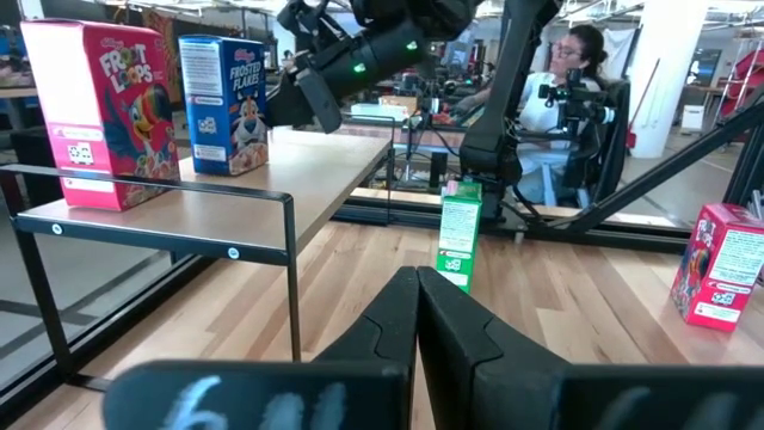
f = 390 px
Can you estimate how far the blue cereal box at (221, 61) is from the green cereal box at (462, 192)?
10.9 inches.
How long would the blue cereal box at (221, 61) be if I held it up to a ruler?
4.7 inches.
hey which is further back, the red box at (722, 260) or the blue cereal box at (221, 61)
The red box.
